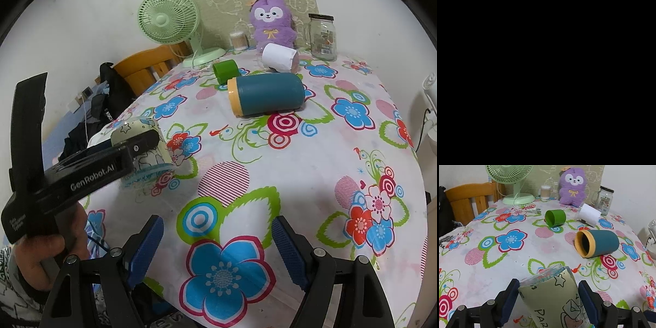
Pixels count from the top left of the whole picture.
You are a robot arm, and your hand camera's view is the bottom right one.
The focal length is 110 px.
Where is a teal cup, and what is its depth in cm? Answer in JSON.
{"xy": [597, 243], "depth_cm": 21.2}
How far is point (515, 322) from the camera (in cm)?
13.5
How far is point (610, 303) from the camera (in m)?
0.071
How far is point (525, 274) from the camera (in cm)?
20.1
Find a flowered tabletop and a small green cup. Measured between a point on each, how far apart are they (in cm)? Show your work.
Flowered tabletop: pixel (515, 256), depth ≈ 23.2 cm
Small green cup: pixel (555, 217), depth ≈ 30.1 cm
Offset across the image ≈ 14.2 cm
Depth offset = 30.1 − 23.2 = 6.9 cm
Straight-line distance = √(offset across the image² + depth offset²) = √(14.2² + 6.9²) = 15.8 cm
